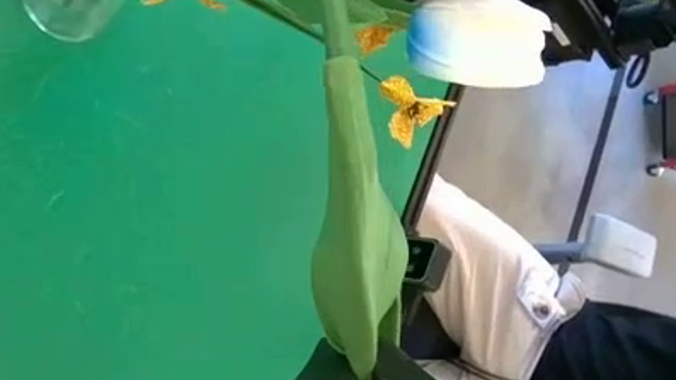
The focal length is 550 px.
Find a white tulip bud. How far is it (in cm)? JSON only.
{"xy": [474, 40], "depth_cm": 17.2}
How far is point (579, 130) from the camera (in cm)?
225.1
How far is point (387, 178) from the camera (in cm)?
56.3
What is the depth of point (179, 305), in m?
0.44
